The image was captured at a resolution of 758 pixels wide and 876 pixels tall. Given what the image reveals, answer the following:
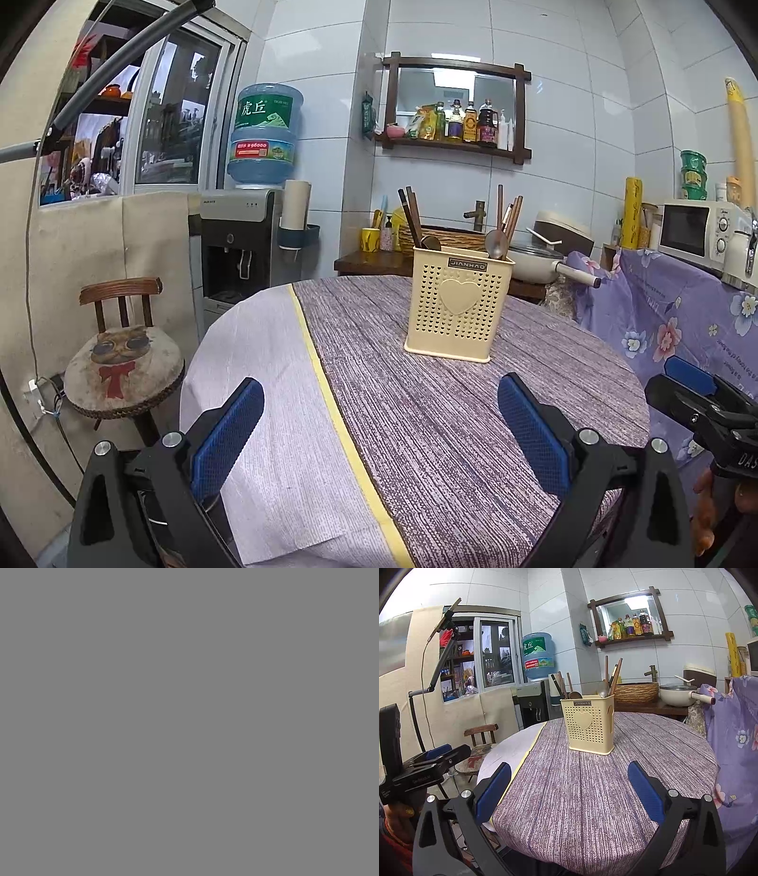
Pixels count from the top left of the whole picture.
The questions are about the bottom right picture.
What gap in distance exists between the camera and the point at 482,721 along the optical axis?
3.196 ft

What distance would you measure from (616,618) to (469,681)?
1475 mm

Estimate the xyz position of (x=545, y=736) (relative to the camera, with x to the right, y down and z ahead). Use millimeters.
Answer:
(-91, 62, 576)

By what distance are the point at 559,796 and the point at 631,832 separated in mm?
148

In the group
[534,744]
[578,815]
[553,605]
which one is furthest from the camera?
[553,605]

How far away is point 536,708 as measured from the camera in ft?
3.614

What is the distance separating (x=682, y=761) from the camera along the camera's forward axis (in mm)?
263

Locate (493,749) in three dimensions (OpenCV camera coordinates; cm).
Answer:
(-29.1, 10.9, 50.7)

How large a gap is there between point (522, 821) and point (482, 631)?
4.465ft

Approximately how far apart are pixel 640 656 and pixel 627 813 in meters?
1.303

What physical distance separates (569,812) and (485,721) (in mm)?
1030

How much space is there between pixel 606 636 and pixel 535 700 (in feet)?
2.872

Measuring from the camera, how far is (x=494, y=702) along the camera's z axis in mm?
1055

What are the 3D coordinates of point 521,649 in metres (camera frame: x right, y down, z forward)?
(-0.447, -0.682, 1.219)

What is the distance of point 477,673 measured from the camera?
92.9 centimetres

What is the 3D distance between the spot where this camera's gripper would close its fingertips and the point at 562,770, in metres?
0.222

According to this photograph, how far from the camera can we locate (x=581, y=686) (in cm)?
113.6

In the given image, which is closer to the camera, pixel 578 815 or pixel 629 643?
pixel 578 815

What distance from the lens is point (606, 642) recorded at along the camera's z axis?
46.62 inches

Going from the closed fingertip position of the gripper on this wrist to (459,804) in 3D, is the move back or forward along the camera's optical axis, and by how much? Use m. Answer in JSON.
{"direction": "back", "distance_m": 0.077}

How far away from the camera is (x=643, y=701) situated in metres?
0.883

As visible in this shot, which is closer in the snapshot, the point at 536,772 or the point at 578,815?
the point at 578,815

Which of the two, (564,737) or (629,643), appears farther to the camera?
(629,643)

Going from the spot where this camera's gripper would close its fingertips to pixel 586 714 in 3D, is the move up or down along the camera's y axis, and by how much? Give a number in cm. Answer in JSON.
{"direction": "up", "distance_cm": 5.2}

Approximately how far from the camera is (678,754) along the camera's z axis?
29.4 cm

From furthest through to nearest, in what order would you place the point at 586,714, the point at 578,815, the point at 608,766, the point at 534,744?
the point at 534,744
the point at 586,714
the point at 608,766
the point at 578,815

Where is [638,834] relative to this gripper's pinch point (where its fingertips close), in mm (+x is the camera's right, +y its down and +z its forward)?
(94, 118, 7)
